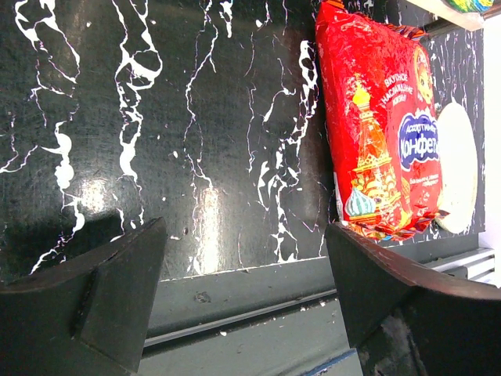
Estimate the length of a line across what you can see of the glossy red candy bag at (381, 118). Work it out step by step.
True size: about 21.2 cm
Edge pixels: (369, 19), (396, 239)
Size in pixels = sqrt((396 - 369)^2 + (239 - 19)^2) = 222 px
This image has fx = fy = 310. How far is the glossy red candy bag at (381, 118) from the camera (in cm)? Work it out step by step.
Depth = focal length * true size / size in pixels = 310 * 21.2 / 222 = 29.6 cm
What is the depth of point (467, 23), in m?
0.396
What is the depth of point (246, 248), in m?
0.234
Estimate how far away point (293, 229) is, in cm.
26.8
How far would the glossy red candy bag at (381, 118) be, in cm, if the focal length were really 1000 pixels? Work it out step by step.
Depth = focal length * true size / size in pixels = 1000 * 21.2 / 222 = 95.5 cm
